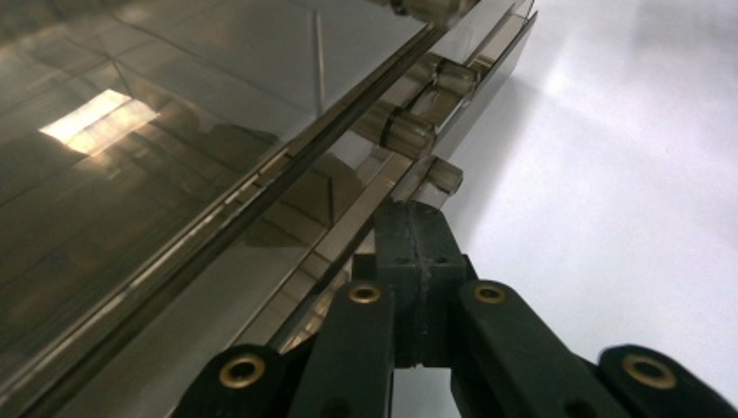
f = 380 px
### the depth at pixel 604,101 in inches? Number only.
7.7

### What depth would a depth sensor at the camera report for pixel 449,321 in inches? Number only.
2.7

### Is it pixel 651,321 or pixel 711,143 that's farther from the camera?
pixel 711,143

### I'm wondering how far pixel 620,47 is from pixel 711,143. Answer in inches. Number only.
3.2

